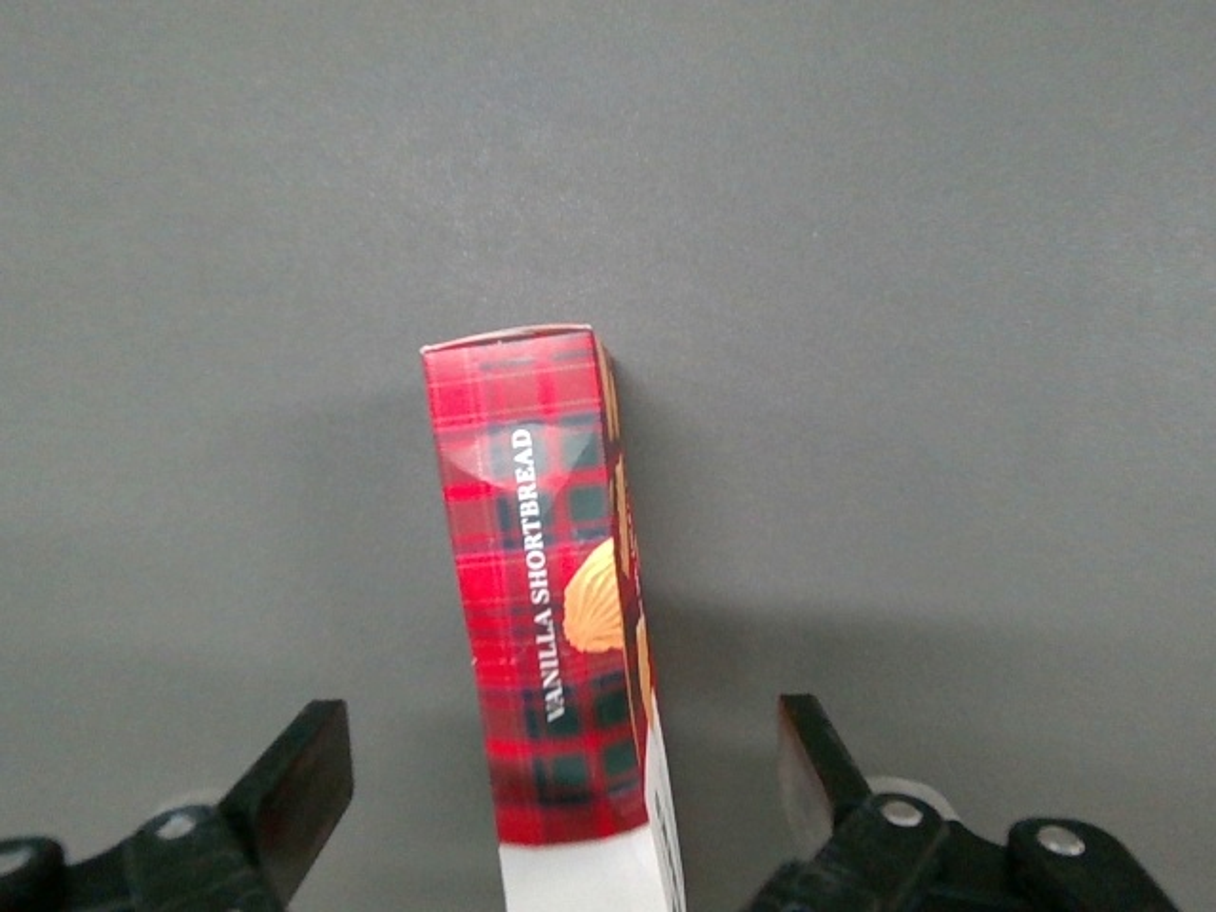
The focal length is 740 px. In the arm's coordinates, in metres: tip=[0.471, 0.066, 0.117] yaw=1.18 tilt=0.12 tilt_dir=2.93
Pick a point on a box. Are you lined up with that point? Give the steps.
Box: pixel (525, 422)
Going straight down, the gripper lands at: (564, 679)
Error right in the image ≈ -0.008 m
Error up in the image ≈ 0.062 m
Image right, in the arm's axes = (cos(yaw), sin(yaw)) = (cos(1.18), sin(1.18)) = (0.381, 0.925)
Image up, in the arm's axes = (-sin(yaw), cos(yaw)) = (-0.925, 0.381)
Move = error right * image right + error up * image up = -0.008 * (0.381, 0.925) + 0.062 * (-0.925, 0.381) = (-0.060, 0.016) m
Target = tip + move = (0.471, 0.066) + (-0.060, 0.016) = (0.411, 0.082) m
Distance to move = sqrt((-0.060)^2 + 0.016^2) = 0.062 m
Lined up (within 0.02 m)? 0.062 >= 0.02, so no
